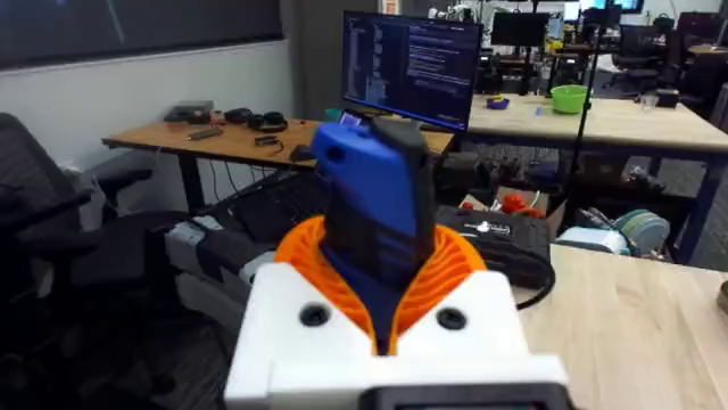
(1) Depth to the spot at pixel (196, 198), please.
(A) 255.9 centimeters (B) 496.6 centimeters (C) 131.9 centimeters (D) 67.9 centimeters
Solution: A
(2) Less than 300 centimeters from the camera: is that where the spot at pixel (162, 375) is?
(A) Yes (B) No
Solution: A
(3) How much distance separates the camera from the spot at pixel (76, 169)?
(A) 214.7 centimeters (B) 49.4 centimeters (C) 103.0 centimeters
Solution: A
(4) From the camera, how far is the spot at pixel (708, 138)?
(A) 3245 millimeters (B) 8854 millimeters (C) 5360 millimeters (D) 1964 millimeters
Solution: D
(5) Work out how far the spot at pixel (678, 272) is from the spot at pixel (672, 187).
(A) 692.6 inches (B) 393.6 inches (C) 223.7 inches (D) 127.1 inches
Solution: D
